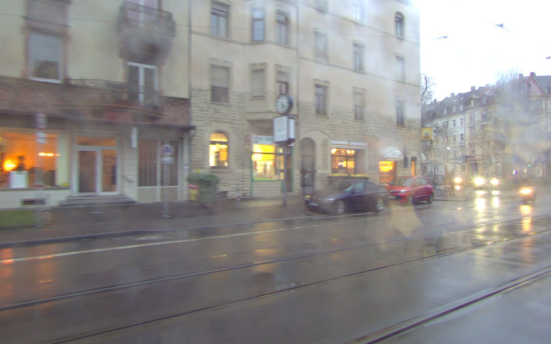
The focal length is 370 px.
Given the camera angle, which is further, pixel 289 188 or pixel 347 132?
pixel 347 132

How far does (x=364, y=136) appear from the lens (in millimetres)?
27465

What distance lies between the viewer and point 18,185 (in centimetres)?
1450

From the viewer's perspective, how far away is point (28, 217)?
10385mm

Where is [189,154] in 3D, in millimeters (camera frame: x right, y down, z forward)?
(-4449, -876, 19036)

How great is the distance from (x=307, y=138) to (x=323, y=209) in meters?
9.06

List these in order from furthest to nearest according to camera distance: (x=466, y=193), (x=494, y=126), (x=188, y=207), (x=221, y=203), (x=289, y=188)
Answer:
1. (x=494, y=126)
2. (x=466, y=193)
3. (x=289, y=188)
4. (x=221, y=203)
5. (x=188, y=207)

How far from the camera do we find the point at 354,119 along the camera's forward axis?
26905 mm

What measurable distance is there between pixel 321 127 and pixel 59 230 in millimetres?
17929

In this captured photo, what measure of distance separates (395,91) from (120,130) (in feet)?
70.8

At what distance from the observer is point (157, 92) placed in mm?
17944

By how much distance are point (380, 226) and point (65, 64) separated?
14.3 meters

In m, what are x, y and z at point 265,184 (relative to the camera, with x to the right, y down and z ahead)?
(-0.62, 0.72, 21.79)

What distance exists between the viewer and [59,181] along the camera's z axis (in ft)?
50.6

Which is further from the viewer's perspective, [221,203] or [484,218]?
[221,203]

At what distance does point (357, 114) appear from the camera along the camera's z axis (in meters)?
27.7

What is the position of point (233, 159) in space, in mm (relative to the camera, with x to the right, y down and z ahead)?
(-2340, -654, 20639)

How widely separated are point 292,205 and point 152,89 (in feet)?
28.0

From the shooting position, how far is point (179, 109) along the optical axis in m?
18.7

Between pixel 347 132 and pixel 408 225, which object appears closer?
pixel 408 225

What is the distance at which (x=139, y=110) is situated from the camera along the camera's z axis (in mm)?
17157

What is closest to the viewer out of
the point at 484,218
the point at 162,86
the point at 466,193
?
the point at 484,218

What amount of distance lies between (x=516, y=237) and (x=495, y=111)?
41053 millimetres
